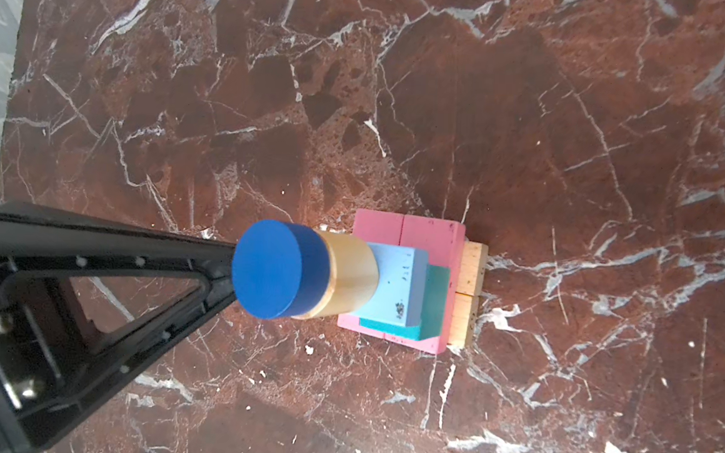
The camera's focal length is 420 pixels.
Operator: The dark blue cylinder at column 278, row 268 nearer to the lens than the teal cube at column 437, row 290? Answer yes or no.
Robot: Yes.
